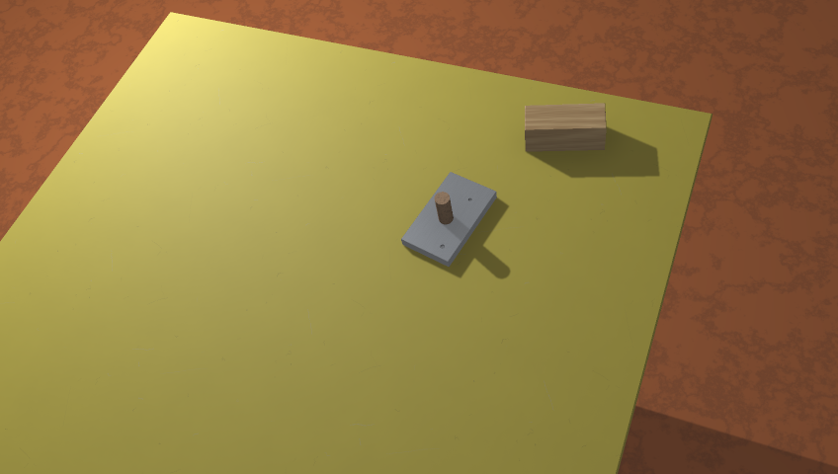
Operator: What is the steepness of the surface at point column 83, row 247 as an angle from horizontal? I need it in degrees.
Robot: 0°
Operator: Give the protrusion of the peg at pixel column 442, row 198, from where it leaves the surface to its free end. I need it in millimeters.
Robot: 46 millimeters
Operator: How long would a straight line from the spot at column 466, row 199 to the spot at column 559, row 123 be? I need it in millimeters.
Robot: 160 millimeters
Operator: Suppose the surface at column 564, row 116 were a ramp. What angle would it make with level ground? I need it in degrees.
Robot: 0°
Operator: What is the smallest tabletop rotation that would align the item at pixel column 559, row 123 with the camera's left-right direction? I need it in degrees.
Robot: 5°
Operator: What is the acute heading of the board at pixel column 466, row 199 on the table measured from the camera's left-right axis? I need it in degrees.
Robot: 57°
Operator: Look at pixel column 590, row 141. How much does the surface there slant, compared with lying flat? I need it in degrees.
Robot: 90°
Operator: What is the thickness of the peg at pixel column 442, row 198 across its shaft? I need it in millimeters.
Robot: 20 millimeters
